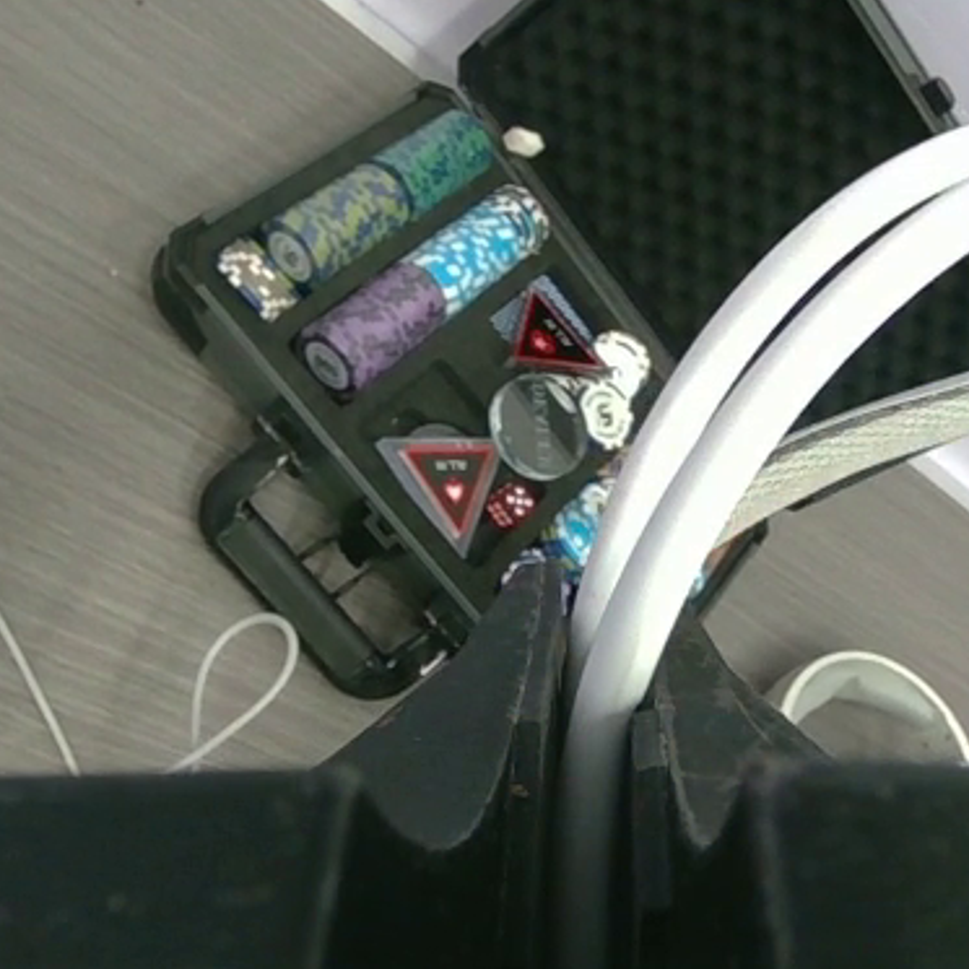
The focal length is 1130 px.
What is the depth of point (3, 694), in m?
0.466
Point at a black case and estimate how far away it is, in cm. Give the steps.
Location: (702, 63)
Endpoints: (202, 523), (887, 16)
Span in the image = sqrt((887 - 202)^2 + (523 - 16)^2) = 852 px
True span: about 40.5 cm
Distance from the camera = focal length * true span / span in the image = 1130 * 40.5 / 852 = 53.7 cm
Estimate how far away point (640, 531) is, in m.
0.109
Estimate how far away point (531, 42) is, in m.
0.623
